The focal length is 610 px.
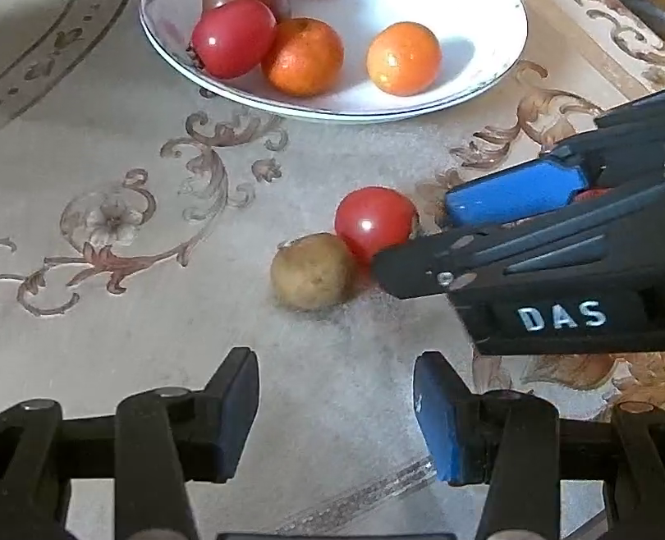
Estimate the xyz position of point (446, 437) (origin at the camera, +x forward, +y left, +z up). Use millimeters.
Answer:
(114, -22, -32)

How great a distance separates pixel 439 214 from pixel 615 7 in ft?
0.746

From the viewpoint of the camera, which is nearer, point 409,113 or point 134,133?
point 409,113

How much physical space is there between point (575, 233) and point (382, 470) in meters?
0.097

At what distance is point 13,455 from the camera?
8.2cm

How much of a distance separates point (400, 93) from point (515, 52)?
0.055 m

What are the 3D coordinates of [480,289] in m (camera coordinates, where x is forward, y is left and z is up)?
(0.135, -0.033, -0.005)

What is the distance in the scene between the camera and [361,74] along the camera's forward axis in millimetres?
272

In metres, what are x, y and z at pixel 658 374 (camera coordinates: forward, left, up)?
(0.206, -0.123, -0.042)

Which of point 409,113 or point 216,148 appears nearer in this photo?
point 409,113

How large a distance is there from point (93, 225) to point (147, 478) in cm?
16.6

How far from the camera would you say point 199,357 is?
7.88 inches

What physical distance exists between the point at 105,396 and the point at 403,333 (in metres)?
0.103

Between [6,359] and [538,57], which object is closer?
[6,359]

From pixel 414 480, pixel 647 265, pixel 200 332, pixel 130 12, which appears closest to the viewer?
pixel 647 265

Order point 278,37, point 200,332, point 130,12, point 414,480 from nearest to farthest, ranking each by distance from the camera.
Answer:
point 414,480 < point 200,332 < point 278,37 < point 130,12

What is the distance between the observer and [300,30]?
9.47 inches

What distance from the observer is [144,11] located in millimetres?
245

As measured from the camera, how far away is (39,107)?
0.253m

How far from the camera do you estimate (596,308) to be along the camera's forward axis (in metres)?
0.113

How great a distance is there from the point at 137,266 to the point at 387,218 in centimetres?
9.2

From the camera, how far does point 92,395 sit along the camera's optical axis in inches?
7.36

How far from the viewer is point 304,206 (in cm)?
23.9
